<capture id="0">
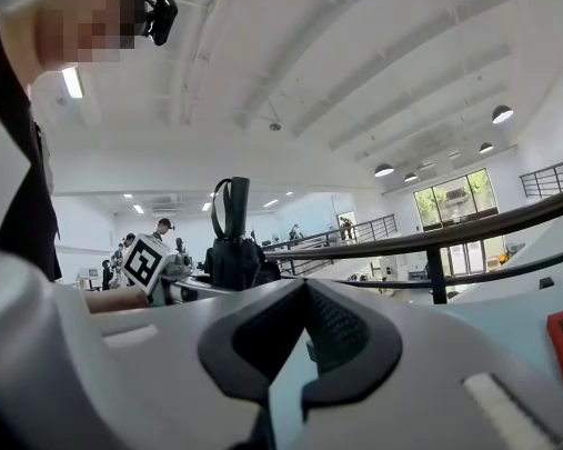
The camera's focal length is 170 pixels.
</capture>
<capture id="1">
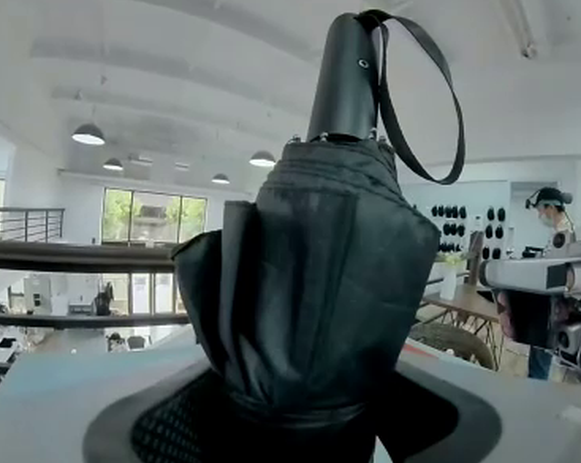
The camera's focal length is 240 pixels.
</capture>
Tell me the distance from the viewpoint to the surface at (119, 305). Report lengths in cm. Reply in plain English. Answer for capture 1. From where the picture was taken, the surface at (119, 305) is about 669 cm away.
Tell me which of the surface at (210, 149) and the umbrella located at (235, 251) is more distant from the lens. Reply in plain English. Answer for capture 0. In terms of distance to the camera, between the surface at (210, 149) and the umbrella located at (235, 251) the larger belongs to the surface at (210, 149).
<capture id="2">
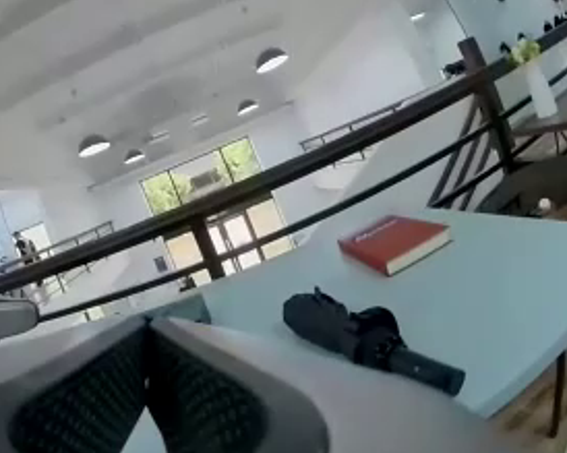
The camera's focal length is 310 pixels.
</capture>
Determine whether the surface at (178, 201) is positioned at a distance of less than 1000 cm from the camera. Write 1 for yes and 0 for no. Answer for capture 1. 1
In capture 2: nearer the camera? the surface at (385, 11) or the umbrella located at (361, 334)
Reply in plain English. In the comparison between the surface at (385, 11) and the umbrella located at (361, 334), the closer to the camera is the umbrella located at (361, 334).
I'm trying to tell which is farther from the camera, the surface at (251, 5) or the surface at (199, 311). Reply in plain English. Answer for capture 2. Looking at the surface at (251, 5) and the surface at (199, 311), the one further back is the surface at (251, 5).
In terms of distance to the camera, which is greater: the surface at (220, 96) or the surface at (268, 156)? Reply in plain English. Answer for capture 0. Of the pair the surface at (220, 96) and the surface at (268, 156), the one farther out is the surface at (268, 156).
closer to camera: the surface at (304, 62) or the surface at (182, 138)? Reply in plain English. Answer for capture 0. The surface at (304, 62) and the surface at (182, 138) differ in depth, and the closer of them is the surface at (304, 62).
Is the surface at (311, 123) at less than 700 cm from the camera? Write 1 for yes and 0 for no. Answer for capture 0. 1
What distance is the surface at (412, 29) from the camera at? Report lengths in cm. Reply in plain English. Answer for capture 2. The surface at (412, 29) sits 388 cm from the camera.
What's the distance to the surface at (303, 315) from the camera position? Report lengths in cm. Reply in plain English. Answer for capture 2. The distance between the lens and the surface at (303, 315) is 57 cm.
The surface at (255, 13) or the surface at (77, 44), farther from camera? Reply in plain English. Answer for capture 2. Of the surface at (255, 13) and the surface at (77, 44), the camera is farther from the surface at (255, 13).
